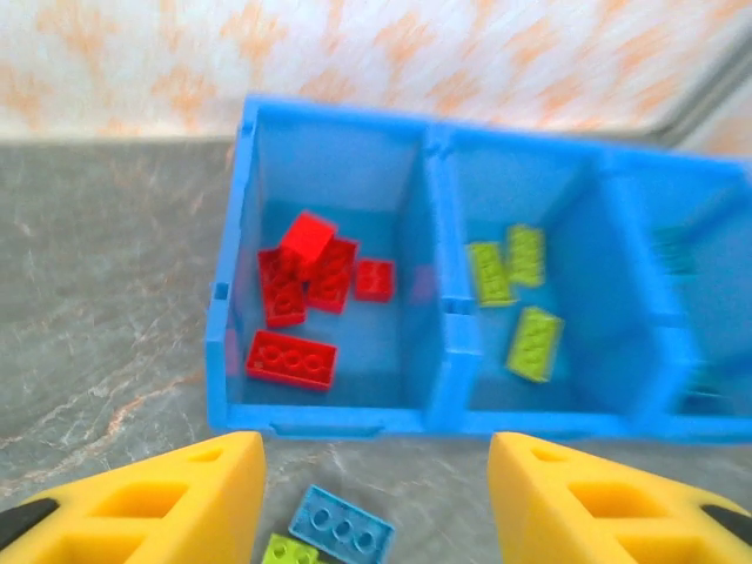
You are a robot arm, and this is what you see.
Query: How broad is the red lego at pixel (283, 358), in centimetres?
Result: Close to 3.4 centimetres.
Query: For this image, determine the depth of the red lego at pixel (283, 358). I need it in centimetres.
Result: That's 34.7 centimetres.
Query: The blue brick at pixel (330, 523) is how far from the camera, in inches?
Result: 11.9 inches, roughly.
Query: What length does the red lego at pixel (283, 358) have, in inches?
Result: Maybe 2.5 inches.
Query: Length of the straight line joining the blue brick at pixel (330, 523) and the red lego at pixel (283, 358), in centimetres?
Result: approx 11.7 centimetres
